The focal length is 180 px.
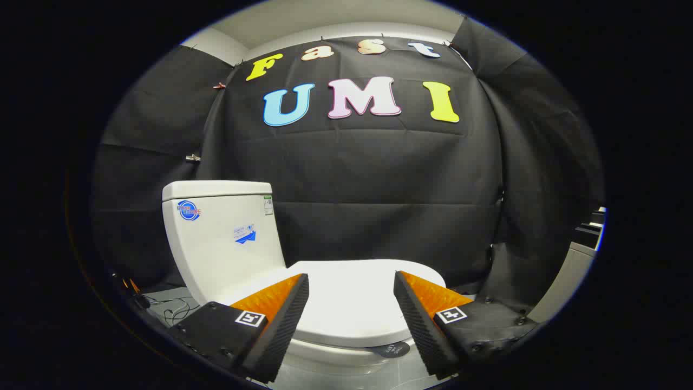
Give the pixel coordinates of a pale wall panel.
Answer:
(569,281)

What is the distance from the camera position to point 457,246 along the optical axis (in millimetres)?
732

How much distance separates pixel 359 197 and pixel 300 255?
1.435 feet

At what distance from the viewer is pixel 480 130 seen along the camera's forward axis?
2.209ft

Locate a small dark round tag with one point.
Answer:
(392,349)

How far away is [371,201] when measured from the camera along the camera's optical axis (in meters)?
0.77

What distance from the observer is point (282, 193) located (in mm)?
812

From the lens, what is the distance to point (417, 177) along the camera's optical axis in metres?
0.74

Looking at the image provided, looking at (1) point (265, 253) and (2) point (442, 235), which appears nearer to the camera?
(1) point (265, 253)

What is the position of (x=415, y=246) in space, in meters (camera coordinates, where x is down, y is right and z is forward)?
(0.232, 0.296, 0.757)

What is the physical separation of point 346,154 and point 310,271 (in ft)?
1.88

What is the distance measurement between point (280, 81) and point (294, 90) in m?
0.18

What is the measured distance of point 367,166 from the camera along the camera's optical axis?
0.76 meters

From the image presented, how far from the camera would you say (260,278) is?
39.7 centimetres

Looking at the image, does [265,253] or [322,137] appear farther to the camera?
[322,137]

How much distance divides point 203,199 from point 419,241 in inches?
32.18

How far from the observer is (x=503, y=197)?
0.68 meters

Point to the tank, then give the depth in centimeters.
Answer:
(224, 238), 32.7 centimeters

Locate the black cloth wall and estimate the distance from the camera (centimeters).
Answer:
[379,189], 76.2 centimeters

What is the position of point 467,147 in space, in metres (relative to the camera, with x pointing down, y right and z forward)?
(-0.306, 0.569, 0.694)
